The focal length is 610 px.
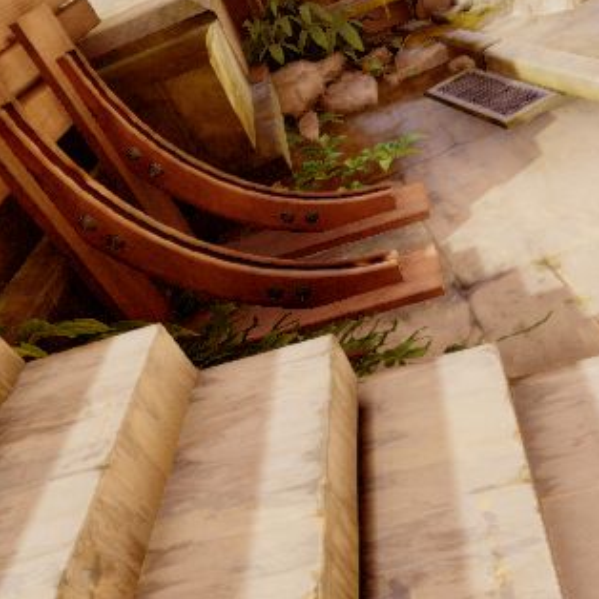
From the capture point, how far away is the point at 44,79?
3.11 m

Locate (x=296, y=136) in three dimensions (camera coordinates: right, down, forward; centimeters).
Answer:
(1, -134, 508)

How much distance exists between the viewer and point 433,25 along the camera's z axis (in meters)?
5.37

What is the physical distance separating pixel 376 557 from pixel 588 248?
182 centimetres

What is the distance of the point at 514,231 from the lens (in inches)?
117

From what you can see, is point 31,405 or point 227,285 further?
point 227,285

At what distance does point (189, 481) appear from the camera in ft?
5.56

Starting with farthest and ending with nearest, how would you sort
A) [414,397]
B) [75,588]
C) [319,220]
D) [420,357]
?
[319,220], [420,357], [414,397], [75,588]

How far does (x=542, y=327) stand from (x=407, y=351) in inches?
23.0

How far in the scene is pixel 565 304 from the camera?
2.45 m

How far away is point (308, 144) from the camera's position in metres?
4.87

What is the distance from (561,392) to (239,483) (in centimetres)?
103

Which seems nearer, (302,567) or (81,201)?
(302,567)

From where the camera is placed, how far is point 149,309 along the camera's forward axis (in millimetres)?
3277

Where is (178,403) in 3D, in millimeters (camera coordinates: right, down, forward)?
(-343, 309, 1897)

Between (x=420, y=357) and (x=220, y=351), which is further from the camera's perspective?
(x=220, y=351)

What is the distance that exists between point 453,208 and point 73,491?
2487 mm

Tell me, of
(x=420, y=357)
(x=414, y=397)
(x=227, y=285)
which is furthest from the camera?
(x=227, y=285)

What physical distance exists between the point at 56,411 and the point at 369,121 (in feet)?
11.9

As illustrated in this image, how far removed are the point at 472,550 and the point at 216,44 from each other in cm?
367

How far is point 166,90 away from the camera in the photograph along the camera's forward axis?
3.70m

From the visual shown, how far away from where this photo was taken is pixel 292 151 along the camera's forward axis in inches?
192

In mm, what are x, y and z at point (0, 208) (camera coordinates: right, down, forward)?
(-1248, -390, 2852)
